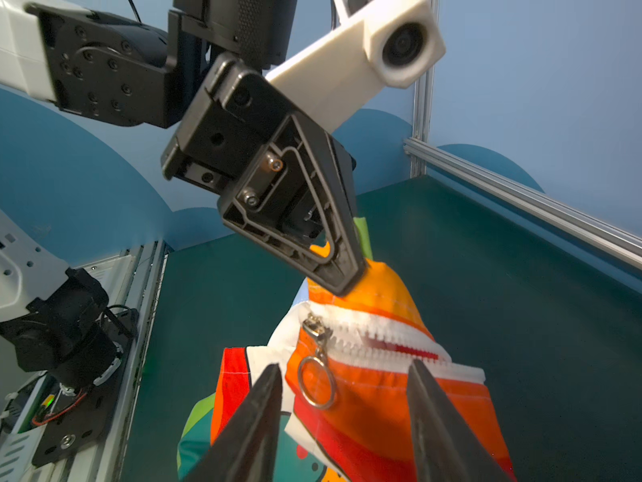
1. Estimate the distance from the camera to the spot at pixel 339,261. Give it in inches. Number only.
4.4
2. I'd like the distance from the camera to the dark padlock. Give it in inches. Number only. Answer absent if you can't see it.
absent
3. Give the pixel coordinates of the zipper. Answer absent if you can't see it.
381,338
4. closer to camera: the spot at pixel 457,40 or the spot at pixel 308,411?
spot at pixel 308,411
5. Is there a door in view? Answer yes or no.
No.
